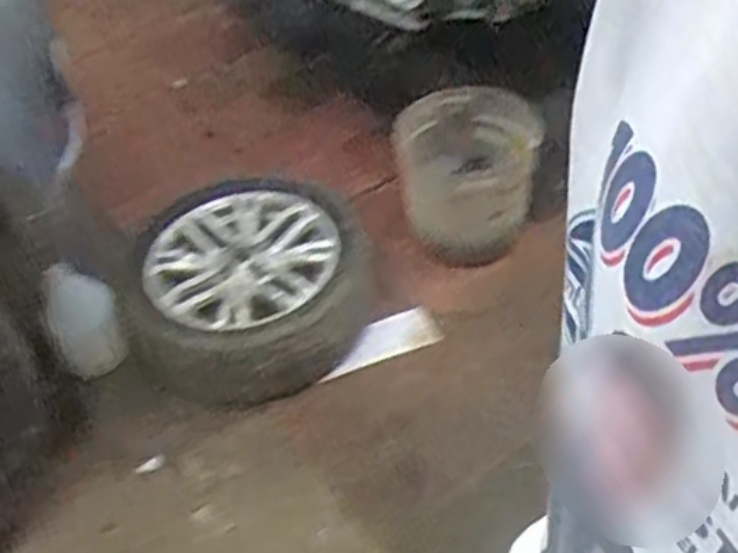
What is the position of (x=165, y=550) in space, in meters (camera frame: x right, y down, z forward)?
(-0.376, 0.508, 1.618)

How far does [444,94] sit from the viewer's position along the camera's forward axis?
202.0 centimetres

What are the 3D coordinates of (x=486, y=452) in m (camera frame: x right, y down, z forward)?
(0.219, 0.329, 1.654)

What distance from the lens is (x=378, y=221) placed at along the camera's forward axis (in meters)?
2.002

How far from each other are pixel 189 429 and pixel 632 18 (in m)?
1.518

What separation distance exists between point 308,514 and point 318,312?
0.407m

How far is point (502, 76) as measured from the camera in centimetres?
202.1

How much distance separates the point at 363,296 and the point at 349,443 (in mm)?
329

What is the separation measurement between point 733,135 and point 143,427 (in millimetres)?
1575

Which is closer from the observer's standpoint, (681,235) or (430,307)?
(681,235)

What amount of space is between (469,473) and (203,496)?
513 millimetres

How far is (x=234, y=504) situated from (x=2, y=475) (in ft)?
1.419

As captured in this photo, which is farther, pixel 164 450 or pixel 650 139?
pixel 164 450

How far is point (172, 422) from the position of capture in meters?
1.720

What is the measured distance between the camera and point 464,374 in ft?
5.736

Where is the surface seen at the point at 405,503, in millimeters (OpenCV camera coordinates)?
(66, 417, 1623)

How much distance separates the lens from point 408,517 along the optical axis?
63.22 inches

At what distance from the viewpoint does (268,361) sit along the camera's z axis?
176.3cm

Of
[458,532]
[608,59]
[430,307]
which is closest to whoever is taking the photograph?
[608,59]

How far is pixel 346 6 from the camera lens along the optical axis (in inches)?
84.54

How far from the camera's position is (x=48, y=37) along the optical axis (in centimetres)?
164.7

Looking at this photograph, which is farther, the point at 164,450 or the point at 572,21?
the point at 572,21

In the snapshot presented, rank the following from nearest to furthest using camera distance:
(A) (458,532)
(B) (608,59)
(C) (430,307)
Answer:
(B) (608,59) → (A) (458,532) → (C) (430,307)
